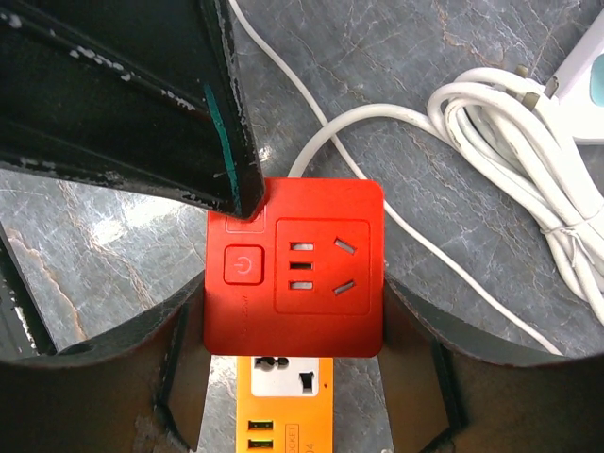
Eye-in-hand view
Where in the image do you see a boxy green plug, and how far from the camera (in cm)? no boxy green plug visible
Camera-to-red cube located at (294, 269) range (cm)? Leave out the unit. 12.1
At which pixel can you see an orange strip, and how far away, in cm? (284, 402), 17.1 centimeters
